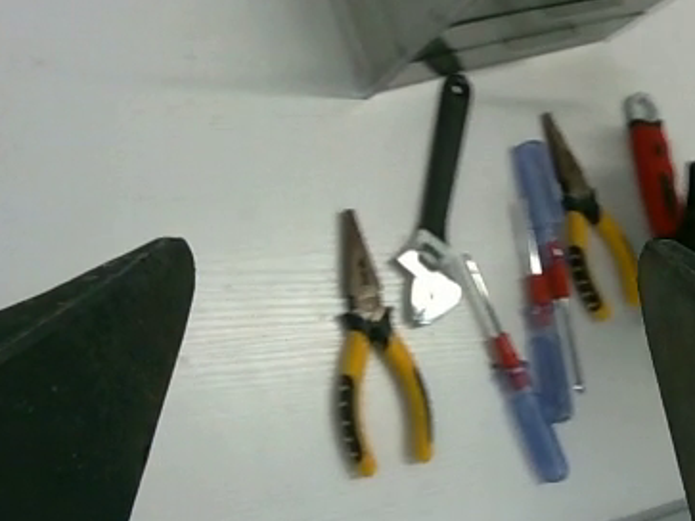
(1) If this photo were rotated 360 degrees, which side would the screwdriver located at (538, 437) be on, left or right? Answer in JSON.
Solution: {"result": "right"}
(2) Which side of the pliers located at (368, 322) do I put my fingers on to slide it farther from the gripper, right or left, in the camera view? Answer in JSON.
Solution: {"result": "right"}
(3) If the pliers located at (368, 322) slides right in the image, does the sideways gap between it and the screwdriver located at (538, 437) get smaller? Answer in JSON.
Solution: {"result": "yes"}
